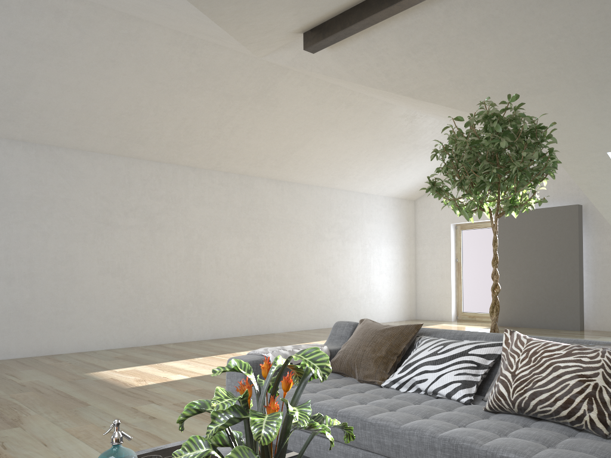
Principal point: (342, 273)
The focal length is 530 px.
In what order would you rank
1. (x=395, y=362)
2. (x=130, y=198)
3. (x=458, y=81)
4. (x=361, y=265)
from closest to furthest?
(x=395, y=362)
(x=458, y=81)
(x=130, y=198)
(x=361, y=265)

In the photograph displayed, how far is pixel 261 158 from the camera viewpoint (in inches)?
344

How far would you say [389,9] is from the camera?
16.2 ft

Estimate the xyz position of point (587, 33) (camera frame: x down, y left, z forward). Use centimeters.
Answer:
(-221, -226, 488)

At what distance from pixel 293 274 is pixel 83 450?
6.88 m

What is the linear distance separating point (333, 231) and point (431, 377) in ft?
26.8

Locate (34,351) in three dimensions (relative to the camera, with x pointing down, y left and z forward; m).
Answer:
(1.02, 3.98, 6.84)

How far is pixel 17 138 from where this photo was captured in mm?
6695

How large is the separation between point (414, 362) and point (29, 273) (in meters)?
6.08

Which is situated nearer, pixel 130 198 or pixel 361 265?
pixel 130 198

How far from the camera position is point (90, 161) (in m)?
7.36

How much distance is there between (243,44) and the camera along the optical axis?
18.0 feet

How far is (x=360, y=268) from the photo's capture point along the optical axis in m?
11.1

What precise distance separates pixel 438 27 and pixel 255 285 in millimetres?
5376

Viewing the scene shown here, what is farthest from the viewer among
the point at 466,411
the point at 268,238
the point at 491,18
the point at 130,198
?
the point at 268,238

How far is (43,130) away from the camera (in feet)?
22.0

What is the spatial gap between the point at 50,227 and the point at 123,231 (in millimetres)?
964

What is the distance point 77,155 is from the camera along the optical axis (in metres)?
7.25

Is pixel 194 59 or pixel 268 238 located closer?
pixel 194 59

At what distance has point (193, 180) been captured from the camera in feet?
27.7

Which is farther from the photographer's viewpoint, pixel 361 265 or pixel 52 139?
pixel 361 265

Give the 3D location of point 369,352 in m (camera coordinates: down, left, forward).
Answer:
(0.44, -0.15, 2.90)

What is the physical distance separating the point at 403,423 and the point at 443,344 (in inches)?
25.9
